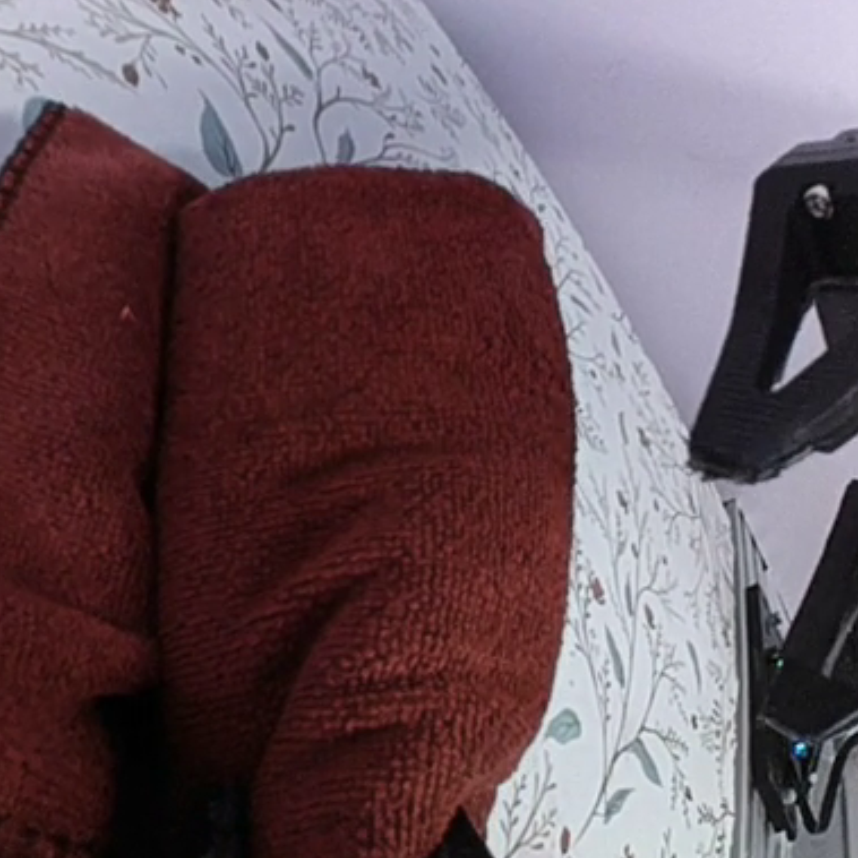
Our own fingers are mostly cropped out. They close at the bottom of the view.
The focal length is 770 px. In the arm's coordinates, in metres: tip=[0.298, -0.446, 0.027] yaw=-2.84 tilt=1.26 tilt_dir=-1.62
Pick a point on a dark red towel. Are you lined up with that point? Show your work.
Dark red towel: at (367, 456)
Where the gripper would land if lowered straight down: (327, 818)
Error right in the picture ≈ -0.017 m (as if seen from straight overhead; perspective puts the point's pixel right of the landing spot)
Error up in the picture ≈ 0.039 m
Picture right, in the arm's axes = (cos(yaw), sin(yaw)) = (cos(-2.84), sin(-2.84)) = (-0.955, -0.297)
Picture up, in the arm's axes = (-sin(yaw), cos(yaw)) = (0.297, -0.955)
Move = error right × picture right + error up × picture up = -0.017 × (-0.955, -0.297) + 0.039 × (0.297, -0.955) = (0.028, -0.032) m
New position = tip + move = (0.298, -0.446) + (0.028, -0.032) = (0.326, -0.478) m
Length of the move = √(0.028² + (-0.032)²) = 0.043 m
Lined up (within 0.02 m)? 0.043 ≥ 0.02, so no
